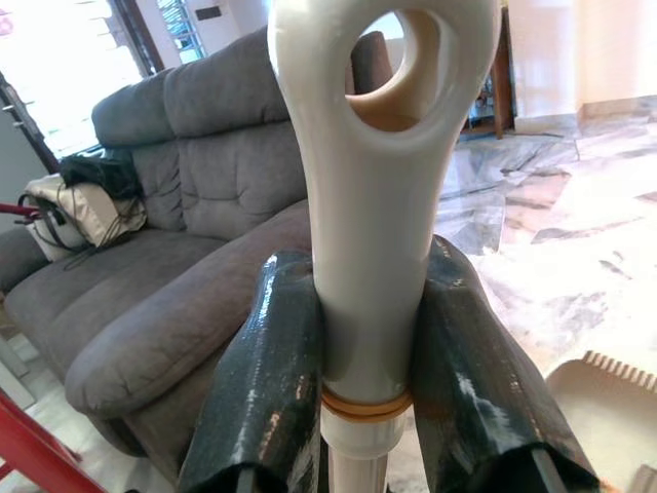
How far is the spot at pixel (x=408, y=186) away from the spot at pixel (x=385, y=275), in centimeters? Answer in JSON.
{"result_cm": 1.6}

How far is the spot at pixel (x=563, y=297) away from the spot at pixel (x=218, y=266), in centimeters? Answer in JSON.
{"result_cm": 97.9}

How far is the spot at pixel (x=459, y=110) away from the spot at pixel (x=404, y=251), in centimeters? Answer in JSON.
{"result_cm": 2.4}

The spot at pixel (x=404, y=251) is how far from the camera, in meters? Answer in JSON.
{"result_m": 0.066}

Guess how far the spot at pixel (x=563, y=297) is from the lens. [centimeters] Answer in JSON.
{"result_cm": 120.6}

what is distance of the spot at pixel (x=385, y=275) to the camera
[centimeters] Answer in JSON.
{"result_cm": 6.8}

